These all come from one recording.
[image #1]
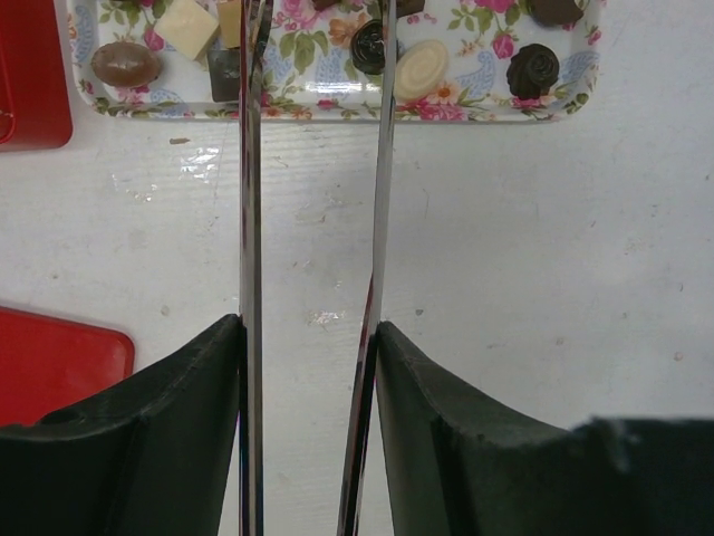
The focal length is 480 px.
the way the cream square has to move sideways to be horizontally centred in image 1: right.
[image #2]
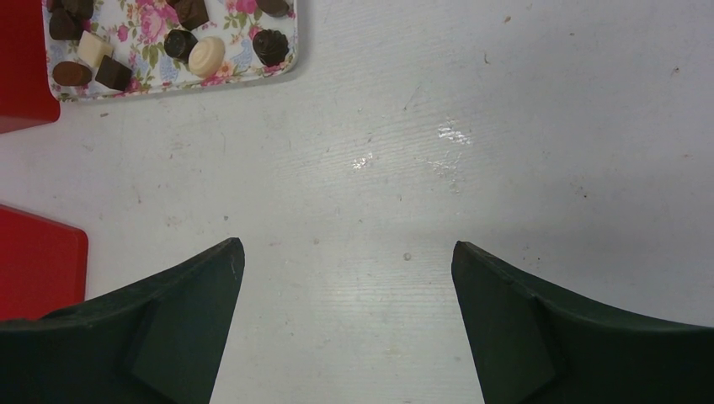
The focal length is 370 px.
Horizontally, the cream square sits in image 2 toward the left.
